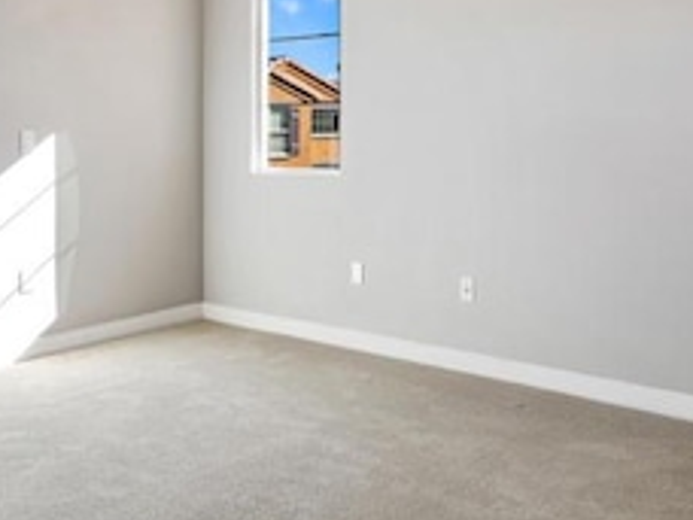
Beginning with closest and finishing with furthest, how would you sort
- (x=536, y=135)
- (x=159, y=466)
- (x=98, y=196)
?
(x=159, y=466) → (x=536, y=135) → (x=98, y=196)

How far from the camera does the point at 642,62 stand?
11.9 ft

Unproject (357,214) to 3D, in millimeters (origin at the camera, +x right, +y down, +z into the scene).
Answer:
(60, -276, 4785)

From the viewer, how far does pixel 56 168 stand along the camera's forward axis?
472 centimetres

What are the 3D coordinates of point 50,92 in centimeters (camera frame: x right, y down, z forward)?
(-161, -93, 461)

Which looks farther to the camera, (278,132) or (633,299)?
(278,132)

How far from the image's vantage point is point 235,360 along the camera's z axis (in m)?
4.62

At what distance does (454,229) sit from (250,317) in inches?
61.5

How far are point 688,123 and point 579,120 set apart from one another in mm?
491

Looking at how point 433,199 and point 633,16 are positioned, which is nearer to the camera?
point 633,16

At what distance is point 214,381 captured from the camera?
426 cm

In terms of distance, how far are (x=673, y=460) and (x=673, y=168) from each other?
1.17 metres

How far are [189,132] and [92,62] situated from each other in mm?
816

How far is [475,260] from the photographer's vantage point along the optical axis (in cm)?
434

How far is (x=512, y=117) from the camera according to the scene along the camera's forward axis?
408 cm

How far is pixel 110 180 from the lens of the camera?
4996 millimetres

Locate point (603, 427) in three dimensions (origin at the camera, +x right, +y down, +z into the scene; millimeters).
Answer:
(1041, 650, 3629)

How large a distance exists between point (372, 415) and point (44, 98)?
245 centimetres

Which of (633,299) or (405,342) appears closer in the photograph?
(633,299)

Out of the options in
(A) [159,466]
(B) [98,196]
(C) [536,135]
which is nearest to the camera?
(A) [159,466]

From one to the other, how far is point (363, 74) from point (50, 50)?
1711mm

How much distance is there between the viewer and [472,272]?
4.36m

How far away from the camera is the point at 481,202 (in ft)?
14.0
